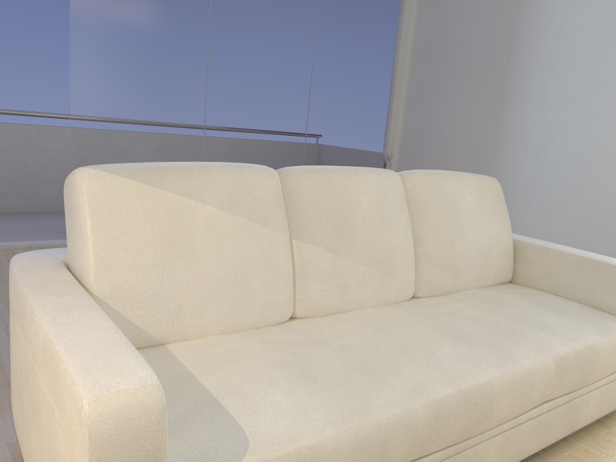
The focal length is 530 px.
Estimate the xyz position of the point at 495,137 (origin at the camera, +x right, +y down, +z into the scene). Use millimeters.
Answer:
(1601, -797, 4544)

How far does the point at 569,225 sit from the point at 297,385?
3478 mm

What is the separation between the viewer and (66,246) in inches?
147

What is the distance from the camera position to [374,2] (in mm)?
4928

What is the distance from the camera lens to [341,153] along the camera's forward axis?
5078 millimetres

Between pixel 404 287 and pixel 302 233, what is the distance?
497 millimetres

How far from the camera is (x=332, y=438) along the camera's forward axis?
1.12m

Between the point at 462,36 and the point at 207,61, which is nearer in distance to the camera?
the point at 207,61

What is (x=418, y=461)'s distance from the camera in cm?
133

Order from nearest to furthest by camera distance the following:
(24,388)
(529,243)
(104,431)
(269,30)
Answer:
(104,431)
(24,388)
(529,243)
(269,30)

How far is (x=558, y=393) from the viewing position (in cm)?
170

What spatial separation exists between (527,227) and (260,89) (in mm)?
2467

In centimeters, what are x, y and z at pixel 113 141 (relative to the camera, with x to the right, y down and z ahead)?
(-139, -64, 380)

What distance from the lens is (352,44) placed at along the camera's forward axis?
4.88m

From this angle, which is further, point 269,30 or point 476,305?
point 269,30

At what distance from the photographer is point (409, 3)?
5.14 meters

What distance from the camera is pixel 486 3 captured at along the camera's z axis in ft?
15.0

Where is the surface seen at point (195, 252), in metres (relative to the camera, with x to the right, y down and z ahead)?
(-0.31, 0.06, 1.48)

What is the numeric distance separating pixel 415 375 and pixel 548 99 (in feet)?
11.4

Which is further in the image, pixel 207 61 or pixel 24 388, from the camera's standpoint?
pixel 207 61

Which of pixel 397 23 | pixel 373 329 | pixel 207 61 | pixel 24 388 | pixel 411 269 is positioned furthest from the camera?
pixel 397 23

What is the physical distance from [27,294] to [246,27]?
3505 mm

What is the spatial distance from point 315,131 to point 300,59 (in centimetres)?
64
